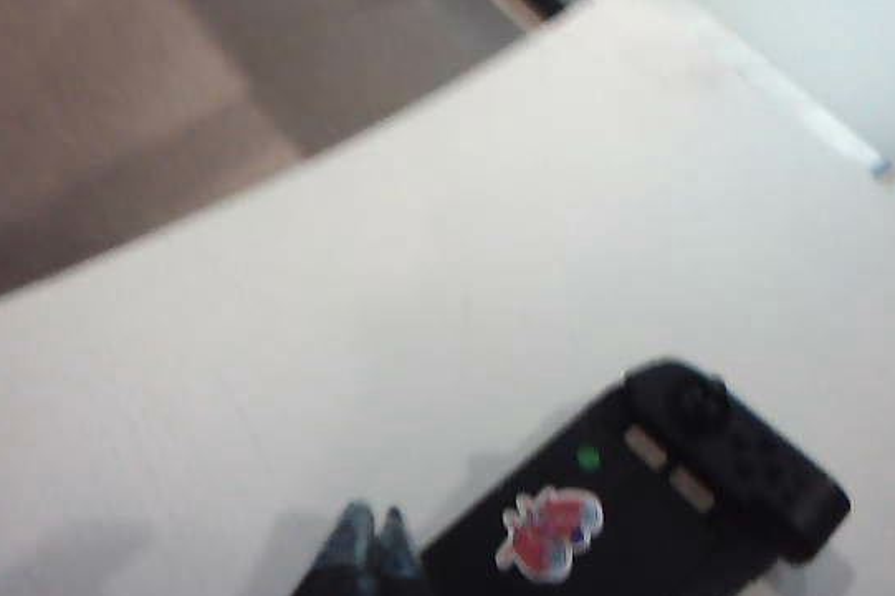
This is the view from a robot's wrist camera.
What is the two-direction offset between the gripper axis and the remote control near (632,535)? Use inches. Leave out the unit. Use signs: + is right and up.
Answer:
3.4, -7.4
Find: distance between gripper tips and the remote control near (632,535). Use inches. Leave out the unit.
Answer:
10.2
